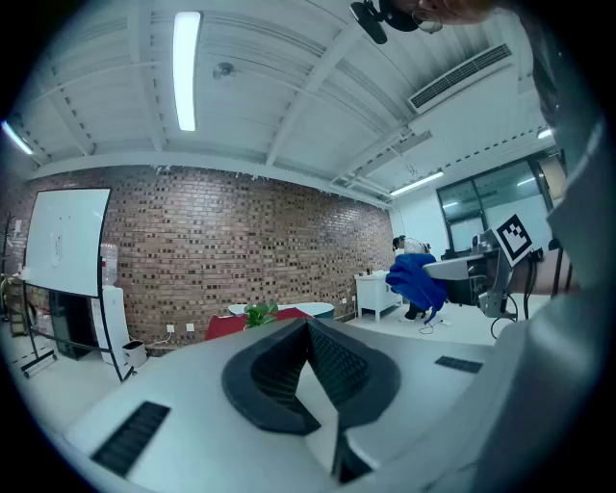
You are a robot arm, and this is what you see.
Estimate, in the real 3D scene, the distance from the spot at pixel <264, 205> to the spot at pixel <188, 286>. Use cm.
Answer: approx 206.6cm
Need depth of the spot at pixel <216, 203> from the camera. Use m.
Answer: Approximately 2.404m.
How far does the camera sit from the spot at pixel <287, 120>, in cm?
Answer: It's about 206.9cm away.
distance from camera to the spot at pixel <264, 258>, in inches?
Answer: Depth: 106.8in.
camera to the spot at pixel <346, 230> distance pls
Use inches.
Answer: Around 157.8in.
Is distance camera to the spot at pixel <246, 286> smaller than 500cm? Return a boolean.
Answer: true
